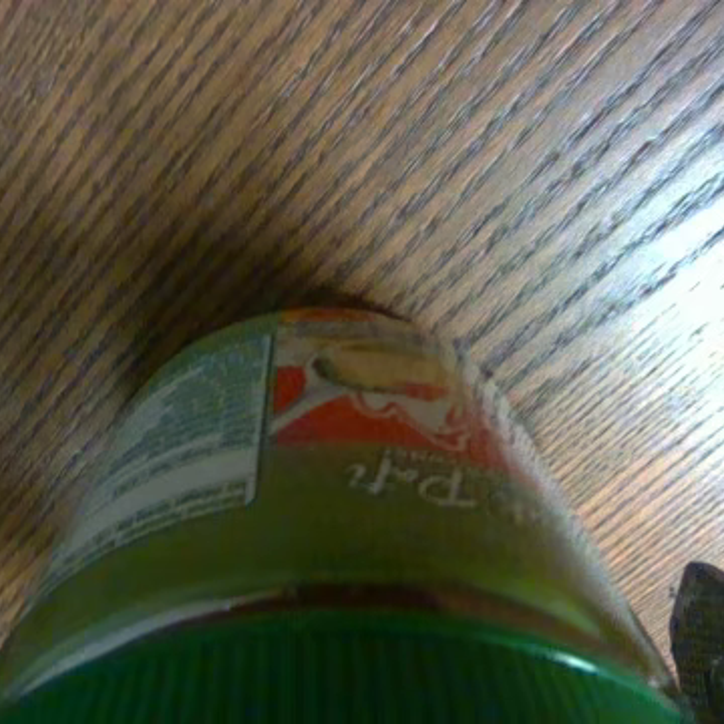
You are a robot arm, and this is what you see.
sideways + vertical offset from gripper axis to the container near <326, 564>
Use millimetres.
Answer:
left by 0 mm, up by 37 mm
